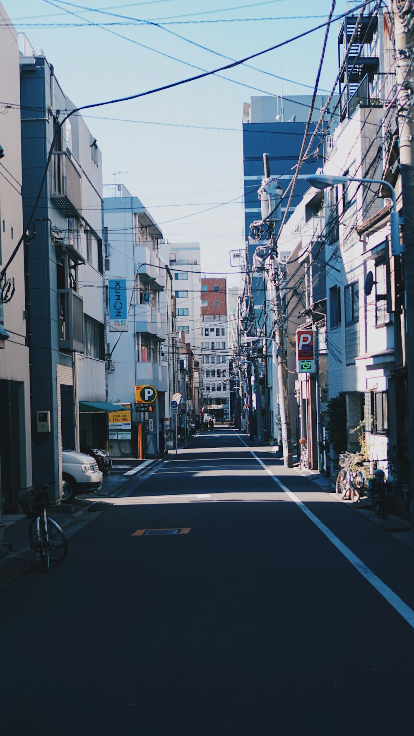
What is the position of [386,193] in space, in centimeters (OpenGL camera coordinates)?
(410, 399, -1789)

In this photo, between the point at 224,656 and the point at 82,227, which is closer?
the point at 224,656

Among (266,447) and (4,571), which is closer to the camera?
(4,571)

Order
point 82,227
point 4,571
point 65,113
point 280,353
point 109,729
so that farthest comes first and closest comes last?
point 280,353 → point 82,227 → point 65,113 → point 4,571 → point 109,729

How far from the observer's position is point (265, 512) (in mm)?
17766

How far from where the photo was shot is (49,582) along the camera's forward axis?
1085 cm

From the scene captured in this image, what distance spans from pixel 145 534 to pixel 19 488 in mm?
4898

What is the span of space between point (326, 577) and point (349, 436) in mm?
15119

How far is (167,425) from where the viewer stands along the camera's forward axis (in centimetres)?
5891

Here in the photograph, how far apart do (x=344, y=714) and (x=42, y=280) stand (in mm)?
16247

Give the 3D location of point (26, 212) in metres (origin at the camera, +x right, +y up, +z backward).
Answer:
(-4.67, 4.01, -20.20)

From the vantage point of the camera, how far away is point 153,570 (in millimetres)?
11180

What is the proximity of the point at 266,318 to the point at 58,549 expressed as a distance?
47.7 metres

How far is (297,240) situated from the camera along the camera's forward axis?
46.8 meters

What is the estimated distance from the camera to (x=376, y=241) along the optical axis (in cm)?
1930

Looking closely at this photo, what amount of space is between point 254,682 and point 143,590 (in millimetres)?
3905

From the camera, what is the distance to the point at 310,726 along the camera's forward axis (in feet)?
17.1

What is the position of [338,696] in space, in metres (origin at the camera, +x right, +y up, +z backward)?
(0.96, -2.41, -5.74)

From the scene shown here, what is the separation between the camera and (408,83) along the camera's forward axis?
565 inches

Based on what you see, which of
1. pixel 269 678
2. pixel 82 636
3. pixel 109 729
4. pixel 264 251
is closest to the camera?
pixel 109 729

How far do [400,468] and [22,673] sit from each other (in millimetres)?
12406

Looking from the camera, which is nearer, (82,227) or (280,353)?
(82,227)

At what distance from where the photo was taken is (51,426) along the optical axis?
20.0m
